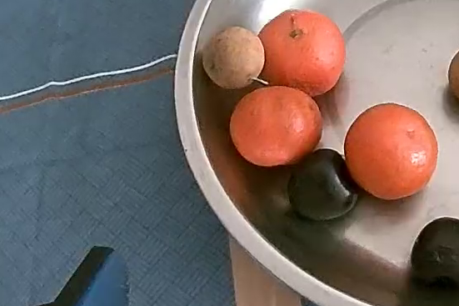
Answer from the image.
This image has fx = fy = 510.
(1) If the orange fruit @ (x=389, y=142) gets towed away from the middle of the image, which side goes last, left or right?
Solution: left
(2) Suppose the image is cut down the middle and the two halves trade places. Would the orange fruit @ (x=389, y=142) then sit in the right-hand half?
Solution: no
